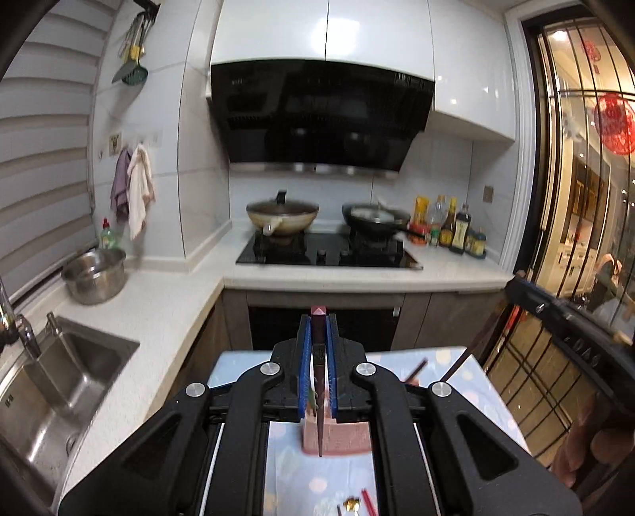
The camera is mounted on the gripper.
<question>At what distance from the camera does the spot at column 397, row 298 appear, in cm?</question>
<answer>about 88.3 cm</answer>
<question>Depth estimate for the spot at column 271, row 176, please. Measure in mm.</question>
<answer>about 1240 mm</answer>
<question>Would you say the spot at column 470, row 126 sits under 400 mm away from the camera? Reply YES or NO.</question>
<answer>NO</answer>
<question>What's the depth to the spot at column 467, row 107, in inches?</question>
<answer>about 30.2 in</answer>
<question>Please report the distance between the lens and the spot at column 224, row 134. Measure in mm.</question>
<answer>about 1016 mm</answer>
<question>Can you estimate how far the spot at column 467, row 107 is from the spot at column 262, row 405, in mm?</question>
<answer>about 1194 mm</answer>
